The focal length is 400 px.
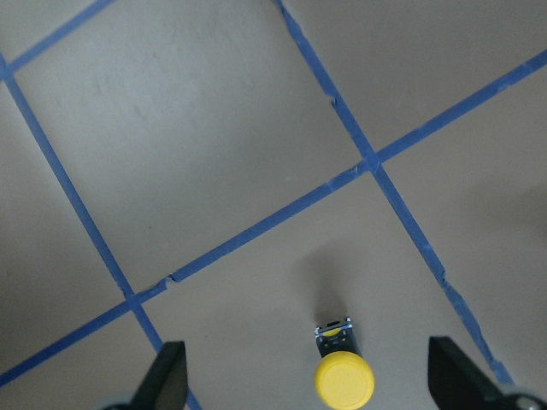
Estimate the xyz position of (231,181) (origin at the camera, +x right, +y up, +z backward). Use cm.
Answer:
(-3.7, 2.0, -33.7)

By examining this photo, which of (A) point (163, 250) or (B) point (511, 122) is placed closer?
(B) point (511, 122)

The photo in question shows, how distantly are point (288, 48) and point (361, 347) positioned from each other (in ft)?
0.830

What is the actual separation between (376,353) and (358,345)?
15 millimetres

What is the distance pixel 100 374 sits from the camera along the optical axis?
1.186 ft

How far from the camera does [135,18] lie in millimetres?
345

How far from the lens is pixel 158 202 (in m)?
0.348

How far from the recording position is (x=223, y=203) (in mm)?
339

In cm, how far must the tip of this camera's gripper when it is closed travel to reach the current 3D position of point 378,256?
17.8

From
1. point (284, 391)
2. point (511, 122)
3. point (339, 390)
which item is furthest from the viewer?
point (284, 391)

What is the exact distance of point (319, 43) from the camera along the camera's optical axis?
32.3cm

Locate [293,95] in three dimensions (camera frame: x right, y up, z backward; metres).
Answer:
(0.015, 0.090, -0.327)

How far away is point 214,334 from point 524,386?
0.824 ft

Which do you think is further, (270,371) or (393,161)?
(270,371)

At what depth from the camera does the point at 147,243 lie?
1.149ft

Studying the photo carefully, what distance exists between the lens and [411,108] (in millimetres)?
314

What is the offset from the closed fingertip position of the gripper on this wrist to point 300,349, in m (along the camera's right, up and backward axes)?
(0.009, -0.064, -0.174)

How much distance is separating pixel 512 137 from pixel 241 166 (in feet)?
0.700

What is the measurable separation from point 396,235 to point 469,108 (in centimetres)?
11.3

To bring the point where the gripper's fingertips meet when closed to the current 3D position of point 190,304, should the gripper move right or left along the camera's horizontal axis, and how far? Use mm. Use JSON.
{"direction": "left", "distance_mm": 86}

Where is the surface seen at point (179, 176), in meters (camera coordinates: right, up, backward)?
(-0.083, 0.025, -0.344)

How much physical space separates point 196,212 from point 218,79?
114 mm

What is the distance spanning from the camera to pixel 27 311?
1.213ft

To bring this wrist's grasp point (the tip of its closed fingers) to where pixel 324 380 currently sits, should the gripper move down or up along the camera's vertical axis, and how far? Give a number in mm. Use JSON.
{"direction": "down", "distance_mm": 64}

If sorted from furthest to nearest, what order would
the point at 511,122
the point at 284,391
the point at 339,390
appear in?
the point at 284,391 > the point at 511,122 > the point at 339,390

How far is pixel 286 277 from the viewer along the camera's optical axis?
0.333 metres
